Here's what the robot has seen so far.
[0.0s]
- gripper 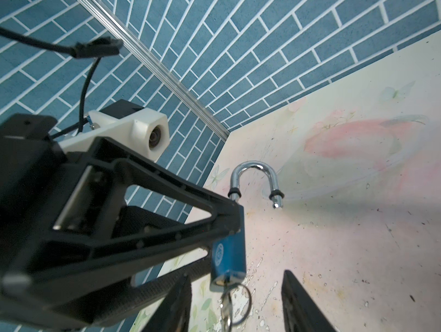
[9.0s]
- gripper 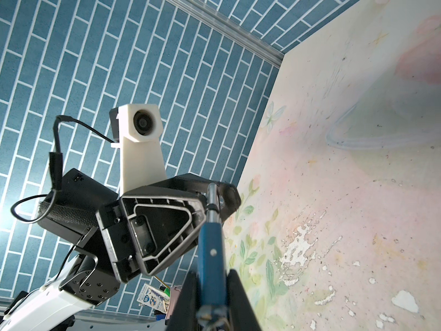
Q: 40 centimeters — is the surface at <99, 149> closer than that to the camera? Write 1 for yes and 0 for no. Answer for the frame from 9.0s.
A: 0
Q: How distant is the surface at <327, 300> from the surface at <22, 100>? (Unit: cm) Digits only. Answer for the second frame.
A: 82.2
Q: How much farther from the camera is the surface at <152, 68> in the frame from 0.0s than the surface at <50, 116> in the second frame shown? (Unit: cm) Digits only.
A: 15.2
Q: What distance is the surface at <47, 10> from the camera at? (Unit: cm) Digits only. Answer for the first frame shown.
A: 54.5
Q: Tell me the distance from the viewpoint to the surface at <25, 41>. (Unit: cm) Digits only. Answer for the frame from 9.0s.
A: 48.8
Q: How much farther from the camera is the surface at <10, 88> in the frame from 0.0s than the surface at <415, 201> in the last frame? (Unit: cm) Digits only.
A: 25.6
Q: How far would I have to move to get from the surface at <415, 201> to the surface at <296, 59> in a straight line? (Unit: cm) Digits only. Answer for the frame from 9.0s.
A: 48.4
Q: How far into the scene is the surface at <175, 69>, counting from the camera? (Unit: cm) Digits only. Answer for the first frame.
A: 66.4
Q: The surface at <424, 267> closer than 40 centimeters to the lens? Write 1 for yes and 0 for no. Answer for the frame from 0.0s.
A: 1
